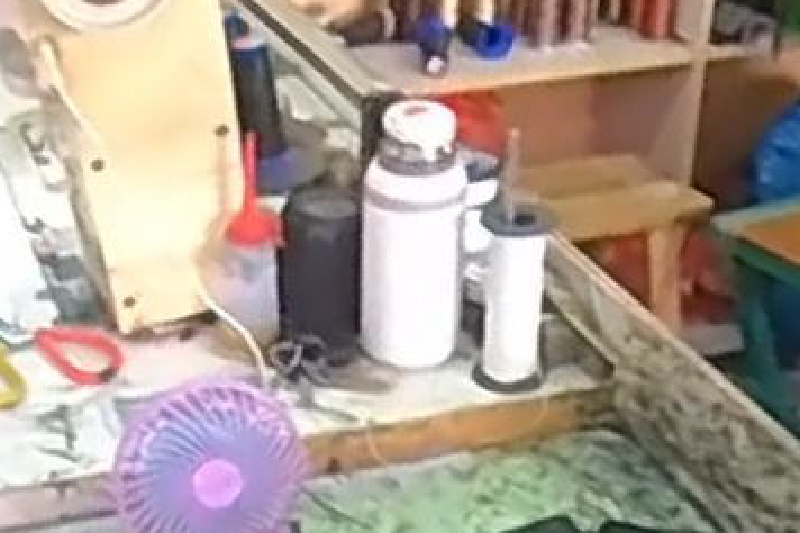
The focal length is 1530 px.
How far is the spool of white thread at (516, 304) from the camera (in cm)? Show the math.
Edges: (517, 203), (508, 394)
Real size ≈ 15.1 cm
Apparent size = √((517 − 508)² + (394 − 203)²) = 191 px
Distance = focal length × real size ÷ apparent size = 1530 × 15.1 ÷ 191 = 121.0 cm
